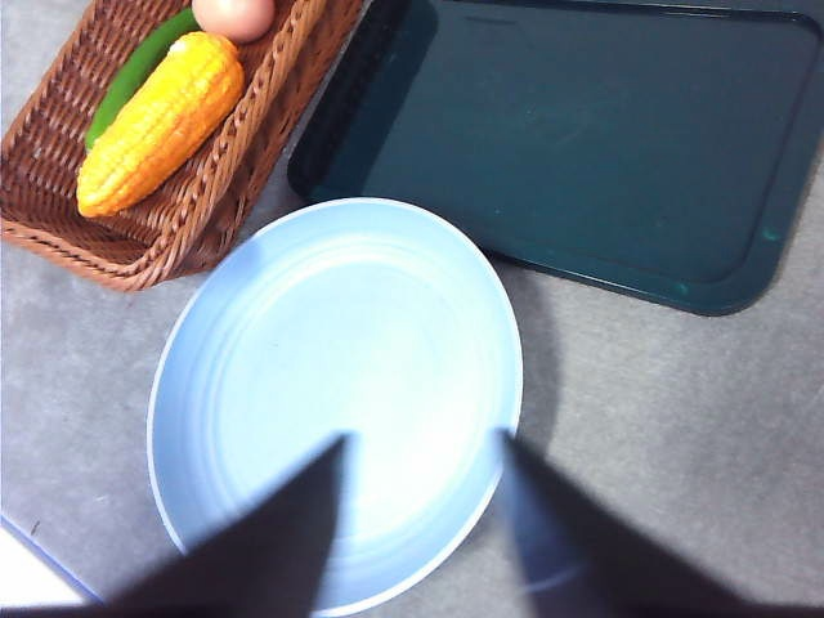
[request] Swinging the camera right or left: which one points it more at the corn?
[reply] left
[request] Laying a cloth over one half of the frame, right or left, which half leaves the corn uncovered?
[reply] right
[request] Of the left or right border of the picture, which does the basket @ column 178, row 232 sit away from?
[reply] right
